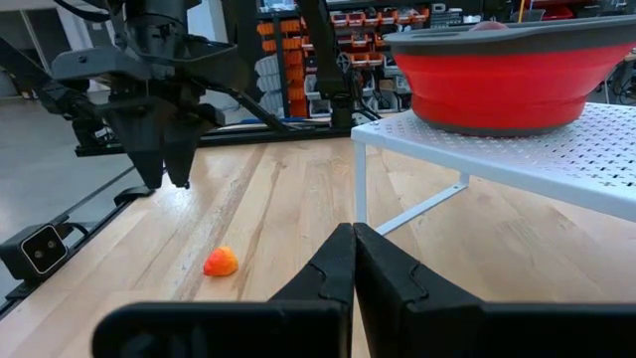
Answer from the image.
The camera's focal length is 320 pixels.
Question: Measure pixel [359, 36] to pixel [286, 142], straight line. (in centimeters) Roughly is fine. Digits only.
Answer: 201

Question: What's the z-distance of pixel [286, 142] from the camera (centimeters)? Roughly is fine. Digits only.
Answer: 74

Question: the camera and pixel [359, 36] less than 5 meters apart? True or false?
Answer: True.

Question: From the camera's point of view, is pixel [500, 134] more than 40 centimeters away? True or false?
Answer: False.

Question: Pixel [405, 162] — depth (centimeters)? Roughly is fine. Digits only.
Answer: 58

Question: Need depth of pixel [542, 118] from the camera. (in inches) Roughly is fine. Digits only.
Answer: 9

